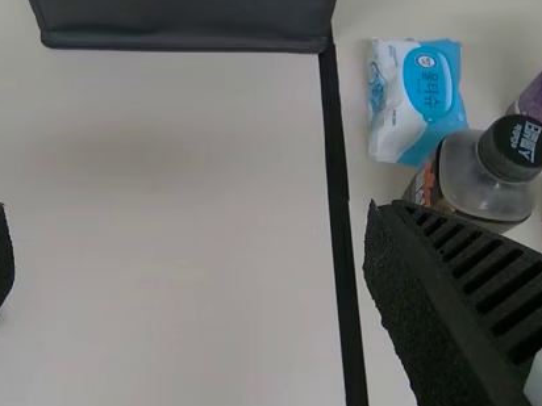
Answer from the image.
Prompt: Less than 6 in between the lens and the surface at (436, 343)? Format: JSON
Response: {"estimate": true}

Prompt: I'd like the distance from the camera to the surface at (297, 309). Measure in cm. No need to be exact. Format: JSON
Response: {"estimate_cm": 44}

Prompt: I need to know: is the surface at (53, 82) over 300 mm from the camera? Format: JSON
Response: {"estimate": true}

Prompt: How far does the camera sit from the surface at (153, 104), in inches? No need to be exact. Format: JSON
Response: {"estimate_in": 20}

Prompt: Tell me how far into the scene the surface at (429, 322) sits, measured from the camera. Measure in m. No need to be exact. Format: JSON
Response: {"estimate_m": 0.08}

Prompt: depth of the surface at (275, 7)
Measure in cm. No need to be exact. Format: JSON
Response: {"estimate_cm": 49}

